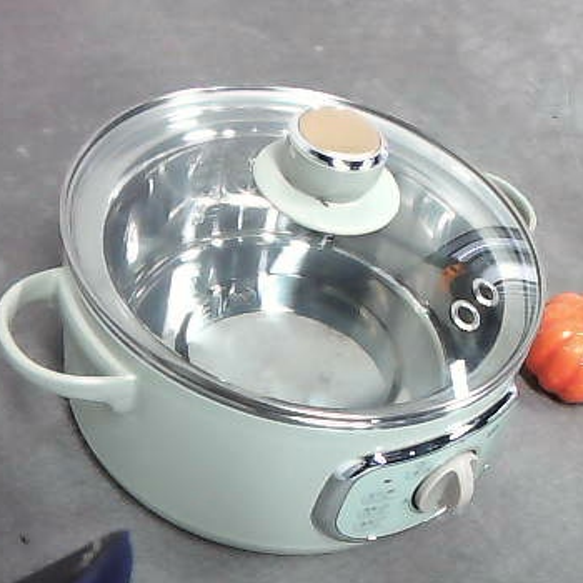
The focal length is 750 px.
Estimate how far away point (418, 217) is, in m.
0.468
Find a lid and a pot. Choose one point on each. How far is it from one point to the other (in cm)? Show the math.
Lid: pixel (300, 257), depth ~ 49.4 cm
Pot: pixel (297, 293), depth ~ 51.1 cm
Gap across the image ~ 2.2 cm
Depth gap = 51.1 - 49.4 = 1.7 cm
Distance = sqrt(gap across the image**2 + depth gap**2) = sqrt(2.2**2 + 1.7**2) = 2.8 cm
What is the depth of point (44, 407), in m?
0.446
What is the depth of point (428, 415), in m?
0.336
